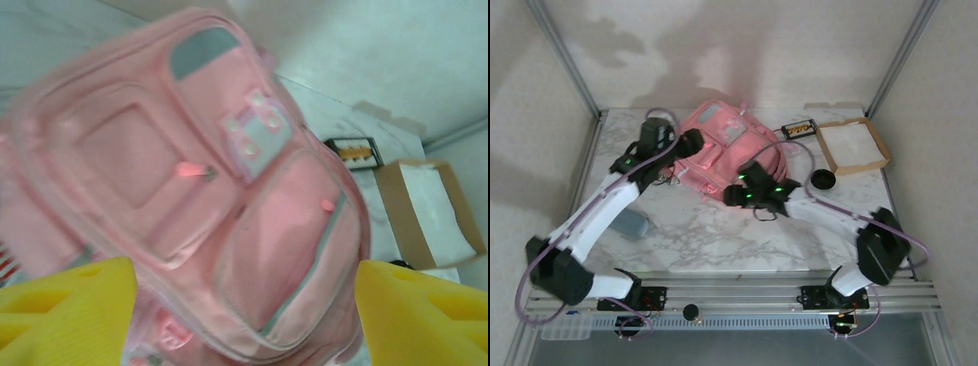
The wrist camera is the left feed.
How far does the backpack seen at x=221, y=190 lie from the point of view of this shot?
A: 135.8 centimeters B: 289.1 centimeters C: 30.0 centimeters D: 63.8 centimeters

C

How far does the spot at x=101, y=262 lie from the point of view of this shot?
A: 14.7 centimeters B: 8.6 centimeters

B

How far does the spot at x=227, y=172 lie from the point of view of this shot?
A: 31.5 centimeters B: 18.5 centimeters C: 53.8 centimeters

A

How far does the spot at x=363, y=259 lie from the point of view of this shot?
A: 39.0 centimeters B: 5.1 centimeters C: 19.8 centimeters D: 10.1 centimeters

A

